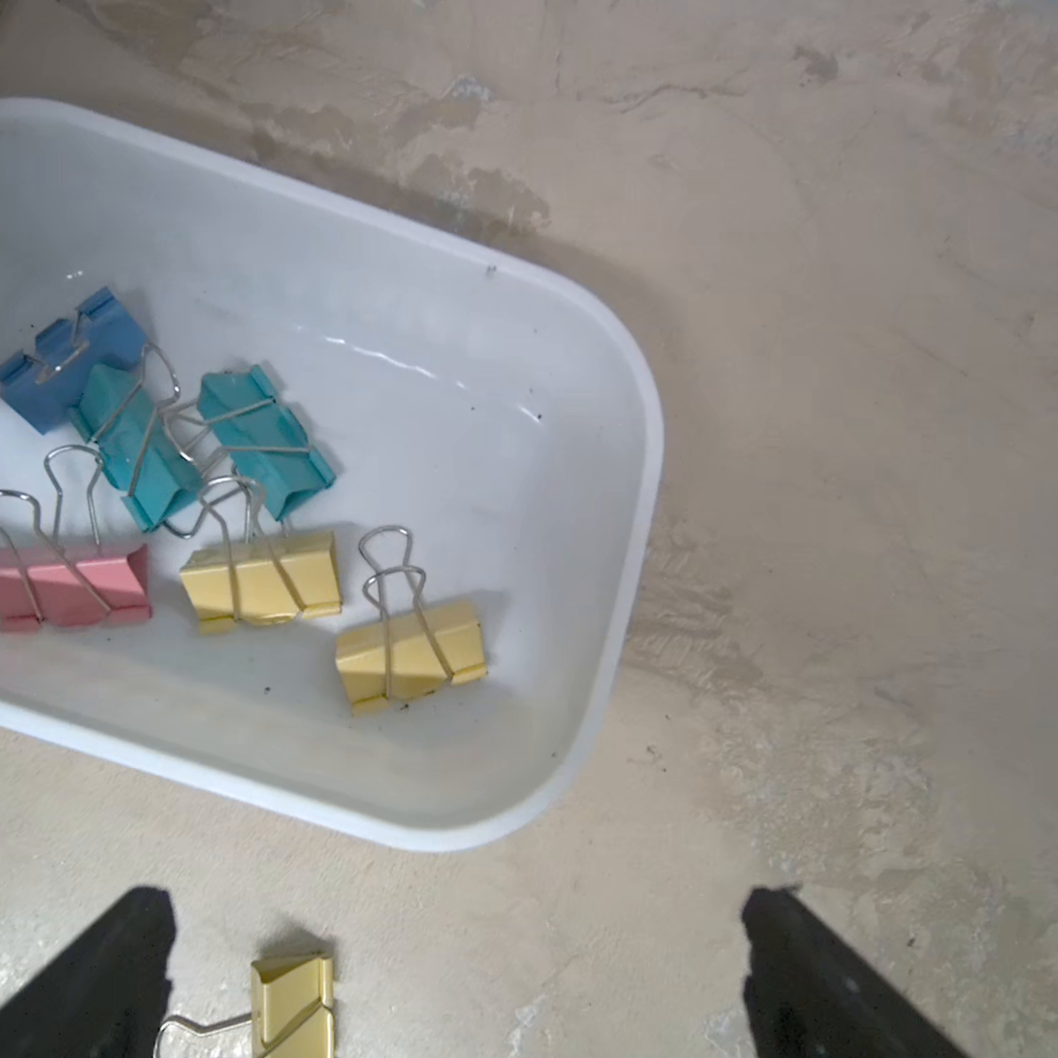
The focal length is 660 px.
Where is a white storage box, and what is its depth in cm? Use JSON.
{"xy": [446, 429], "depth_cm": 26.1}
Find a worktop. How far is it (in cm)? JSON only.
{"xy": [949, 590], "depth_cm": 27.2}
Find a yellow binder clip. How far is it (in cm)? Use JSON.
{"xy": [292, 1041], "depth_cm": 21.4}
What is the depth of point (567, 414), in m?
0.250
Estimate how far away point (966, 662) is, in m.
0.268
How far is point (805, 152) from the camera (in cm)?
29.8
